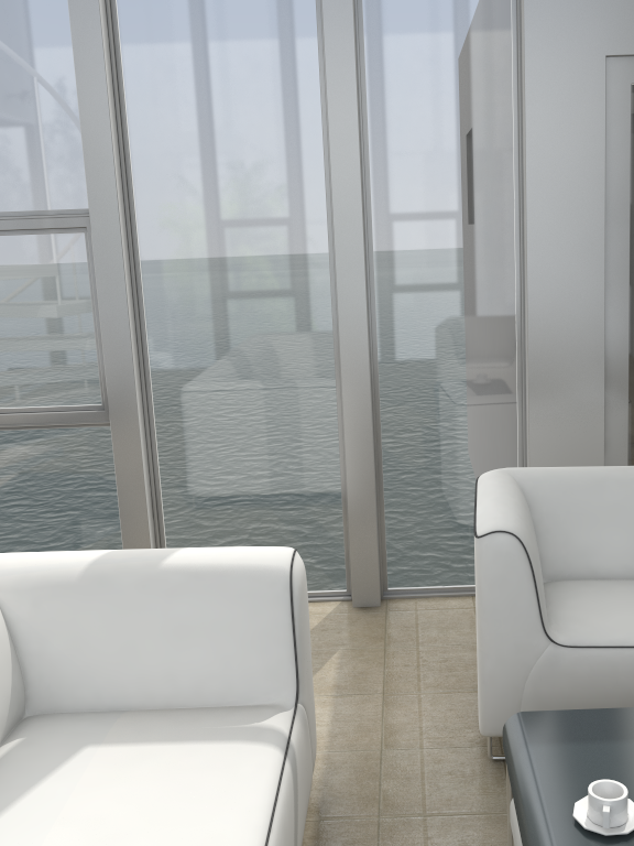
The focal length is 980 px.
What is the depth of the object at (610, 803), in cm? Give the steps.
Edge pixels: (607, 778), (607, 828)
Actual size ≈ 9.6 cm
Size in the image = 828 - 778 = 50 px
Depth = focal length · actual size / size in the image = 980 · 9.6 / 50 = 188.2 cm
